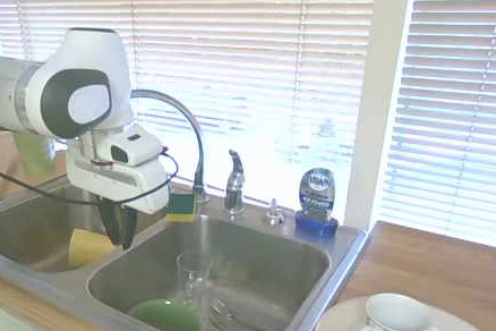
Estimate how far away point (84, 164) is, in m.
0.71
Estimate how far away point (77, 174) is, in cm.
73.1
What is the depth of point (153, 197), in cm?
63.8
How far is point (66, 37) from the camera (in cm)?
57.6
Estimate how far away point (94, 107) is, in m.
0.56
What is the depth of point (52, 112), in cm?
52.0
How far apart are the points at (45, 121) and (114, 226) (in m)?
0.27
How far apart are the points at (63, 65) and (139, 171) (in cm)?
17.0
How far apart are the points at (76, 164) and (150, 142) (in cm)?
15.8
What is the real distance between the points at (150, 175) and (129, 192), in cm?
5.1
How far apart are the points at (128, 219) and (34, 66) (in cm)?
27.0
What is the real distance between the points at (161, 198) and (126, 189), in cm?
5.6
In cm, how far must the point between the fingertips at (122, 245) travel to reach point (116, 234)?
2.3
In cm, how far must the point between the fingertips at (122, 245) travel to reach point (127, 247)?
2.5
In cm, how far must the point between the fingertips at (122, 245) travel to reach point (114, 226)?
3.6
